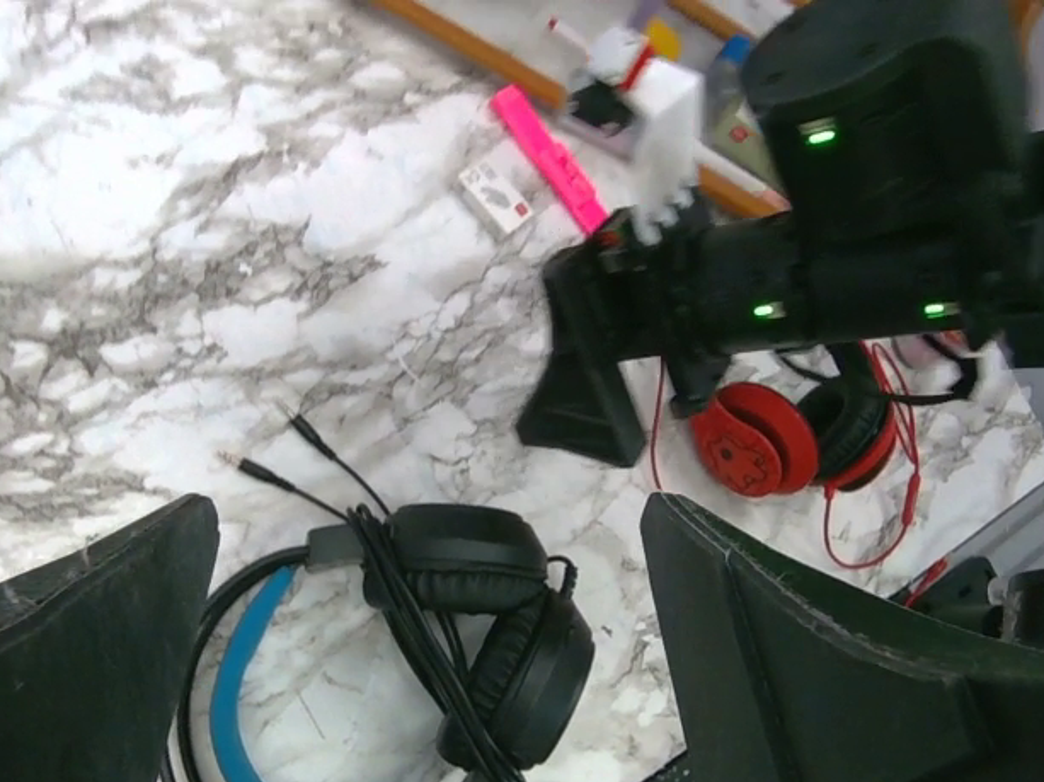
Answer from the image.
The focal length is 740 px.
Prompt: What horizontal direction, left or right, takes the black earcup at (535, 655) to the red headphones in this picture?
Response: right

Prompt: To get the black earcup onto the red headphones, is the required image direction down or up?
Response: up

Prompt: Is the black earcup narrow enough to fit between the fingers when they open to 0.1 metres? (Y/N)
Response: Y

